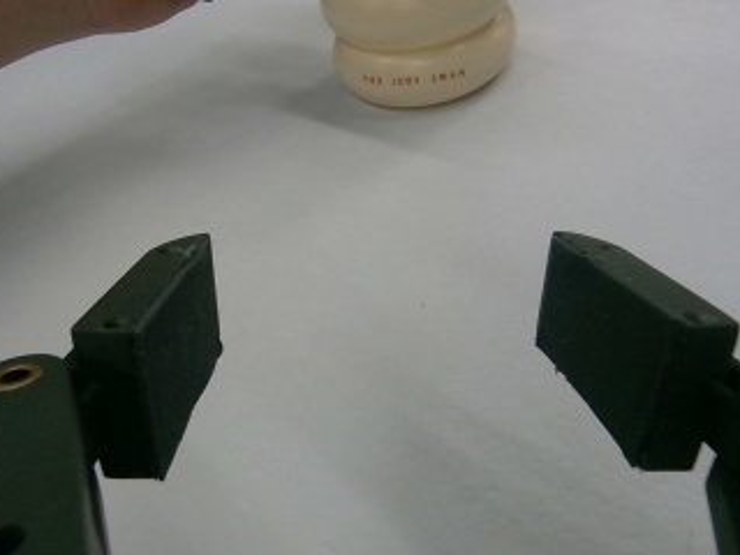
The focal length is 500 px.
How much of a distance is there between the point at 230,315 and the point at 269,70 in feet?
0.691

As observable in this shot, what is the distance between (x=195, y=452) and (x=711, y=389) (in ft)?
0.478

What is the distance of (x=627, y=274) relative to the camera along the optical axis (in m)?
0.086

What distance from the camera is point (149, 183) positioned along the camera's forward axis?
0.275 metres

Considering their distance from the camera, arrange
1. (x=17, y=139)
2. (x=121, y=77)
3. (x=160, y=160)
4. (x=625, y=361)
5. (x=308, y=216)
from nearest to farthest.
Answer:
(x=625, y=361), (x=308, y=216), (x=160, y=160), (x=17, y=139), (x=121, y=77)

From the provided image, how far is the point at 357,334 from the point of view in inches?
7.28

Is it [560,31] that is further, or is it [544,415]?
[560,31]

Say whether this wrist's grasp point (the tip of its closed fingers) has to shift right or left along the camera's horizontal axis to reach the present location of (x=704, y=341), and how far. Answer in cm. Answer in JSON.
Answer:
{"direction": "right", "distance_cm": 4.4}

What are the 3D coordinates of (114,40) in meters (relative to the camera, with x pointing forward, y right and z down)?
(0.437, -0.229, -0.213)

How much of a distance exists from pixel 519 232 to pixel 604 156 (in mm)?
60

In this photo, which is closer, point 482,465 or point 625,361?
point 625,361

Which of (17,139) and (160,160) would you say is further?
(17,139)

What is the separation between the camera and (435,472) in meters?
0.148

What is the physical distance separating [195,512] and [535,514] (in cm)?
9.9

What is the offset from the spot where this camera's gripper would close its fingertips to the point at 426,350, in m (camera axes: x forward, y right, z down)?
(0.063, 0.017, 0.019)

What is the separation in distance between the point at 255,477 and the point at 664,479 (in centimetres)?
11.5

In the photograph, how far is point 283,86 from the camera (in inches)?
12.68

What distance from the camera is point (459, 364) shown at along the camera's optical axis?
0.170 meters

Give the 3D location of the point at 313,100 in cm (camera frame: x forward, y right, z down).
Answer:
(30.3, -3.5, -10.7)

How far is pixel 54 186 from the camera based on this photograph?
0.960 ft

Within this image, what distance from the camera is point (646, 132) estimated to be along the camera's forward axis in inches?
9.13

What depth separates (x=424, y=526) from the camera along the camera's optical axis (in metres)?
0.138

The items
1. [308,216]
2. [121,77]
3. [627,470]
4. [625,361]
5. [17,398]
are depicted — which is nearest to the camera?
[17,398]

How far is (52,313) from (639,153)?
0.270 m

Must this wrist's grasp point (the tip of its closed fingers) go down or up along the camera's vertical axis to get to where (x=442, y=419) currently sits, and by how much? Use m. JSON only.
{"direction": "down", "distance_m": 0.038}

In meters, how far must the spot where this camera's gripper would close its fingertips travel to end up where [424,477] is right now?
0.063

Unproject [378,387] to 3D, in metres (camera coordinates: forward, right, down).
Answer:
(0.169, 0.003, 0.037)
